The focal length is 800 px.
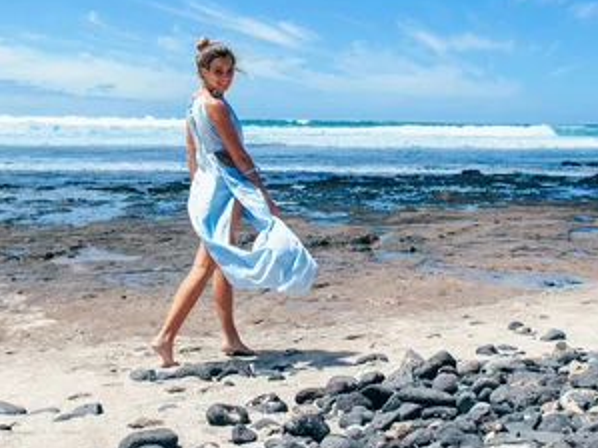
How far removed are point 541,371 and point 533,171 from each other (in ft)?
75.6

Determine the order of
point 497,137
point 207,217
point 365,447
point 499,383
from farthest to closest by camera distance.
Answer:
point 497,137 > point 207,217 > point 499,383 > point 365,447

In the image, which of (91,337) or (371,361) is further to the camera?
(91,337)

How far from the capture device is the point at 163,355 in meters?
5.12

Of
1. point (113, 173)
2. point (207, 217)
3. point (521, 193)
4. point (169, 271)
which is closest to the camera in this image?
point (207, 217)

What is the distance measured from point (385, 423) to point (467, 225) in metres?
9.21

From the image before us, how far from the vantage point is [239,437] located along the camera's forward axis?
12.2ft

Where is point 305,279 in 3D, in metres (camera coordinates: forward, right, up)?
(5.01, 0.04, -0.34)

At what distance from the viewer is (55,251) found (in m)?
10.1

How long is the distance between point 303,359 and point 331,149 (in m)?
35.4

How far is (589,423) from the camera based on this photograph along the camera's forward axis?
3388 millimetres

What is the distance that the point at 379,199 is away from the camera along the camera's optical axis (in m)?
16.8

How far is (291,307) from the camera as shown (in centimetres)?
712

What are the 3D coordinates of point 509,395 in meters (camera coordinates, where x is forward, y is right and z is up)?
(3.96, 1.05, -0.85)

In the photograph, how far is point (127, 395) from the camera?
452 cm

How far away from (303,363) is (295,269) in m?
0.65

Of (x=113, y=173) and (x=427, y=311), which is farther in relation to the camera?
(x=113, y=173)

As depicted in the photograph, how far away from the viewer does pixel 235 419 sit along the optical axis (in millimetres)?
3958

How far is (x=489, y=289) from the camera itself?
7.75m

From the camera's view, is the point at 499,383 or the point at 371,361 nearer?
the point at 499,383

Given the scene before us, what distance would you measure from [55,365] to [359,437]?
2.49 m

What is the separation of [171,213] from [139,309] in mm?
7236

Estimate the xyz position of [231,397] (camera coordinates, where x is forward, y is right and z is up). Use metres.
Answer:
(4.46, -0.37, -0.95)
